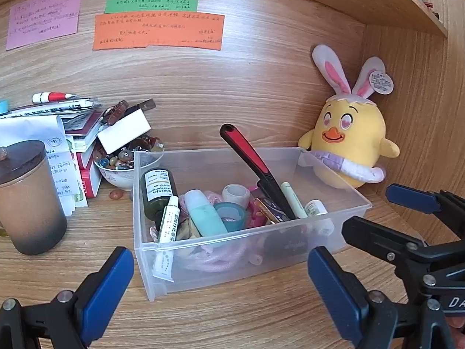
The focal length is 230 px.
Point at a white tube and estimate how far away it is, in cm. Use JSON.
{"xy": [168, 225], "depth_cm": 20.5}
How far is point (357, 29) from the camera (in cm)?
34.0
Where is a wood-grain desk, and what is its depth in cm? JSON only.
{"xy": [221, 335], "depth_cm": 16.6}
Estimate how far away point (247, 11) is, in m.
0.29
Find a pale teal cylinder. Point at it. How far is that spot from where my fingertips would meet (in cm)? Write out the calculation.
Where the fingertips would meet: pixel (221, 246), depth ≈ 13.1 cm
Pale teal cylinder: pixel (205, 215), depth ≈ 21.1 cm
Forward = object depth − fingertip depth = 21.1 − 13.1 = 8.0 cm
Right of the fingertips ≈ -1.5 cm
Down from the fingertips ≈ -0.8 cm
Distance = √(forward² + right² + down²) = √(8.0² + (-1.5)² + (-0.8)²) = 8.2 cm
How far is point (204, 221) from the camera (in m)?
0.21
